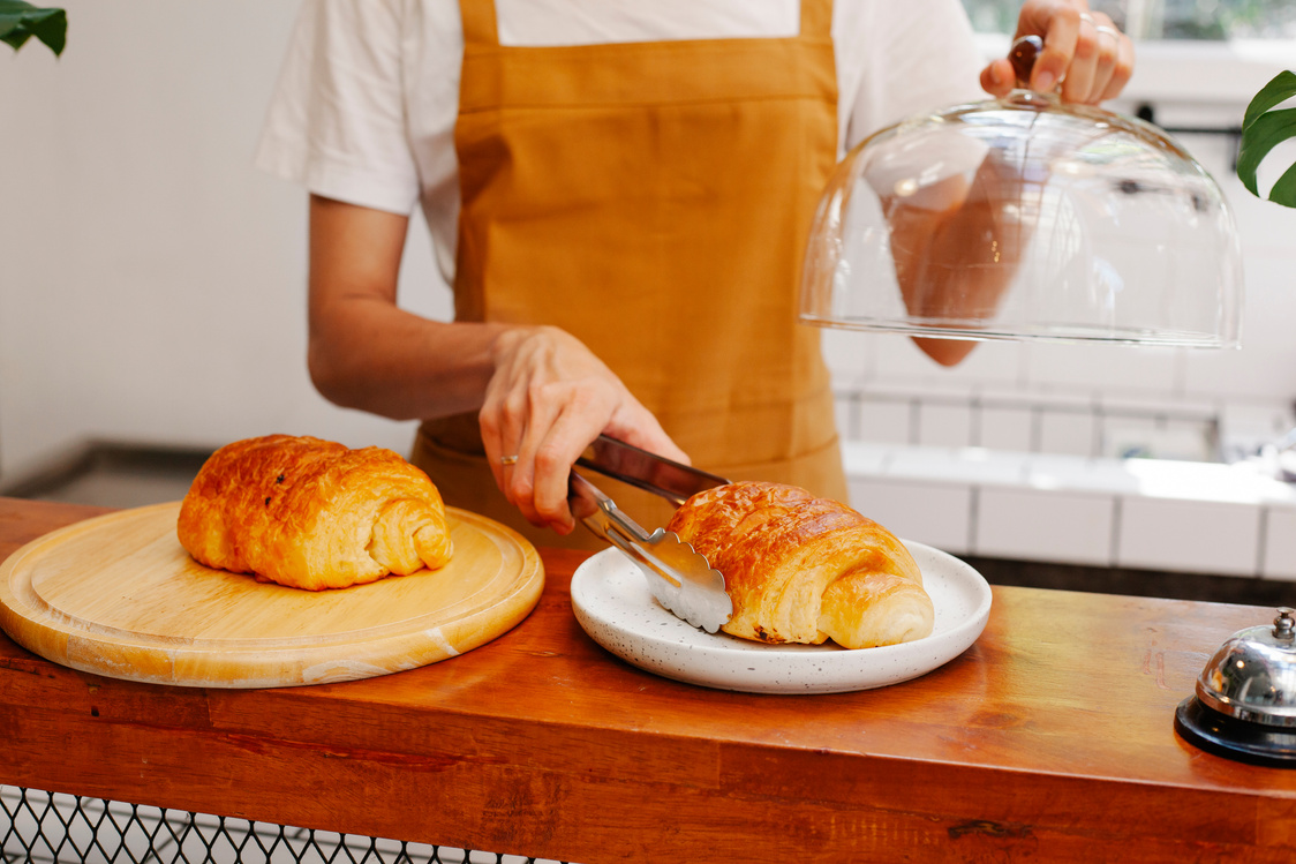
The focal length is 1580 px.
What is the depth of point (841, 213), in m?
0.979
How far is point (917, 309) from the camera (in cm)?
91.0
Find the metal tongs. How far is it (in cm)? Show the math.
Pixel: (656, 547)
Endpoints: (596, 440), (718, 626)
Apparent size = √((718 − 596)² + (626 − 440)²) = 222 px
Physical size ≈ 12.2 cm
Distance = focal length × physical size / apparent size = 1580 × 12.2 / 222 = 86.8 cm
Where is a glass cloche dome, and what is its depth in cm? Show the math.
Pixel: (1023, 232)
Endpoints: (813, 225), (1236, 240)
Apparent size = √((1236 − 813)² + (240 − 225)²) = 423 px
Physical size ≈ 24.0 cm
Distance = focal length × physical size / apparent size = 1580 × 24.0 / 423 = 89.6 cm
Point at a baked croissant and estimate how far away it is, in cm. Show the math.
Pixel: (314, 512)
Endpoints: (181, 505), (446, 526)
Apparent size = √((446 − 181)² + (526 − 505)²) = 266 px
Physical size ≈ 15.9 cm
Distance = focal length × physical size / apparent size = 1580 × 15.9 / 266 = 94.4 cm
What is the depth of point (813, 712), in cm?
78.2
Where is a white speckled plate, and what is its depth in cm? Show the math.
Pixel: (770, 666)
Endpoints: (584, 626), (980, 635)
Apparent size = √((980 − 584)² + (635 − 626)²) = 396 px
Physical size ≈ 20.2 cm
Distance = focal length × physical size / apparent size = 1580 × 20.2 / 396 = 80.6 cm
